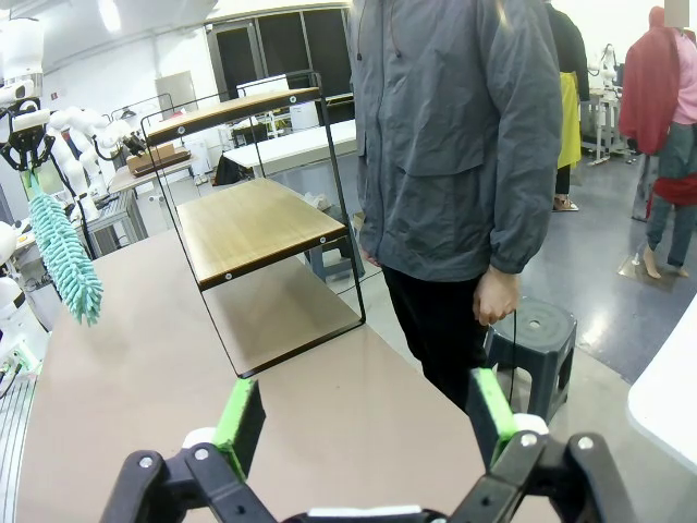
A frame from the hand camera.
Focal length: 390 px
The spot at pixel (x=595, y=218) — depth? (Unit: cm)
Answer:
238.5cm.
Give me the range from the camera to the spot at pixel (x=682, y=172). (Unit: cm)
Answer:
140.1cm.
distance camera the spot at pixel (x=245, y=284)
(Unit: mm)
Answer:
760mm.
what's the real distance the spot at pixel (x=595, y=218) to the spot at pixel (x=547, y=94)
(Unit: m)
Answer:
2.428m.
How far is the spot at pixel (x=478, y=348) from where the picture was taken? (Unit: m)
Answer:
0.792m.
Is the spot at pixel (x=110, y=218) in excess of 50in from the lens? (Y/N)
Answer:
Y.
